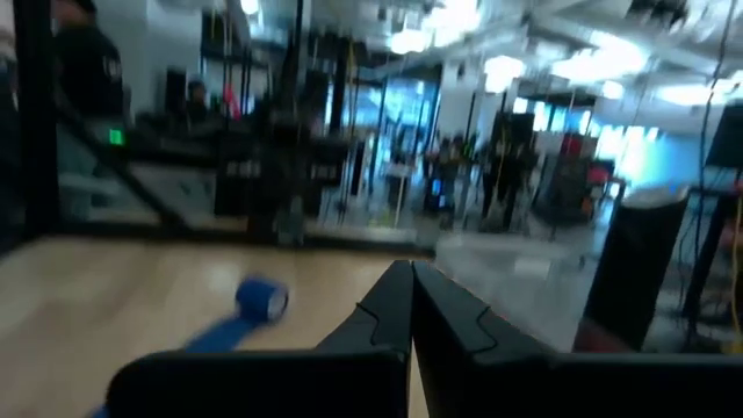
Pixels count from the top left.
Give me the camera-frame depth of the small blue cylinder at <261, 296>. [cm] Depth: 46cm.
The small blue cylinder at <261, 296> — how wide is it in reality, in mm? 67mm or so.
